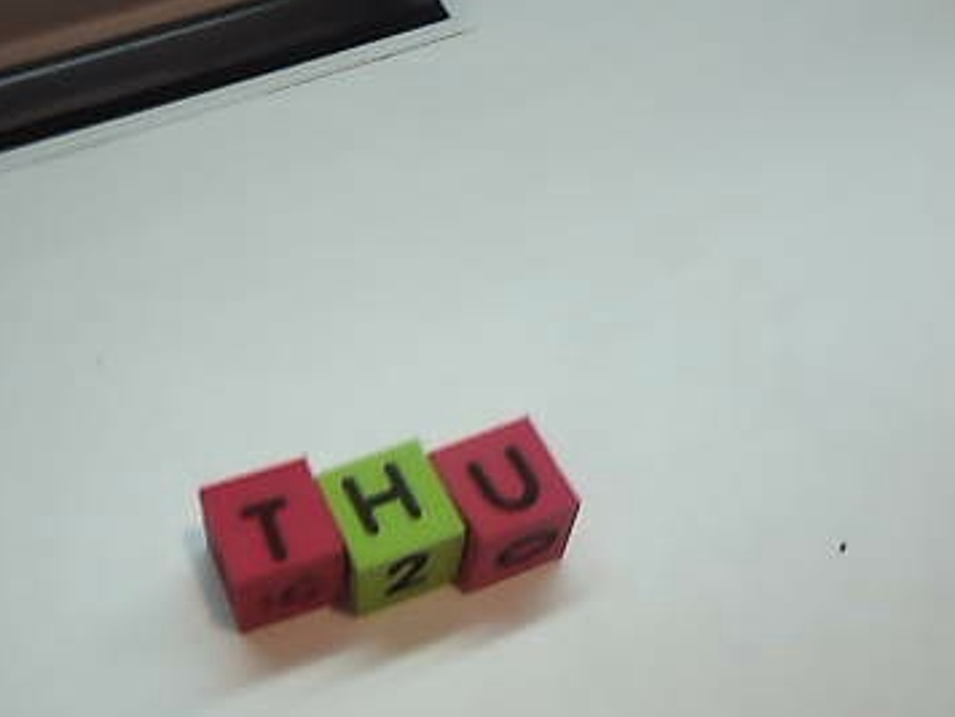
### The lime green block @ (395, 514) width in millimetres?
About 49 mm

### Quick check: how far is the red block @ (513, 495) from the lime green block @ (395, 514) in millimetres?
About 52 mm

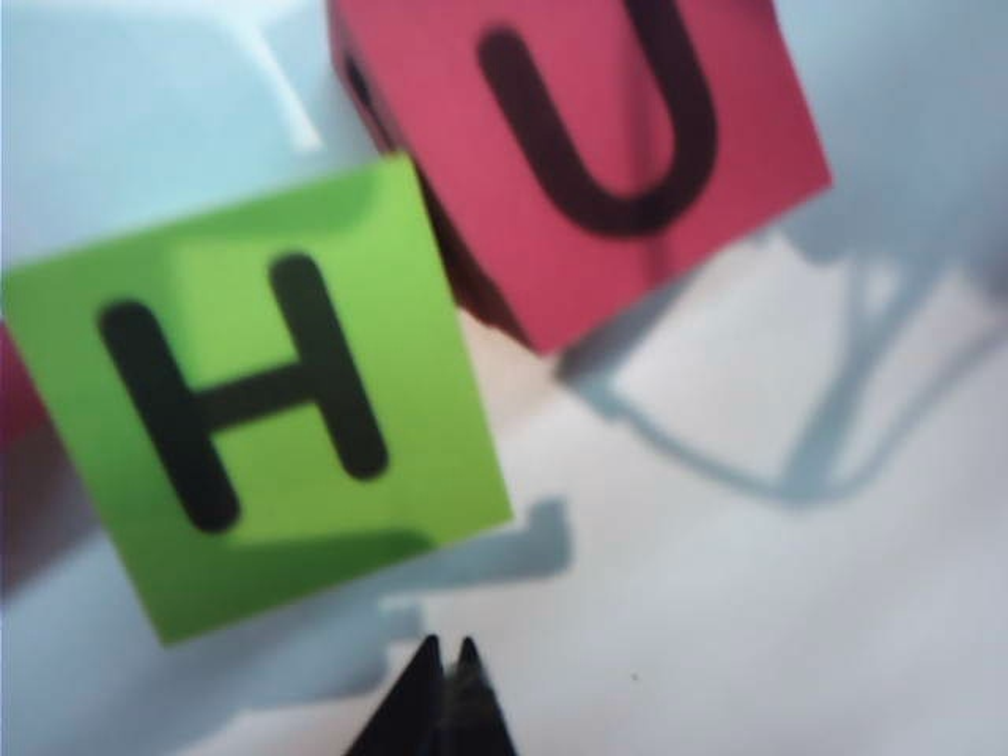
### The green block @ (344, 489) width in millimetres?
About 49 mm

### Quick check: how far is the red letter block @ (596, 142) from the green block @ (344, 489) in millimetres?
About 56 mm

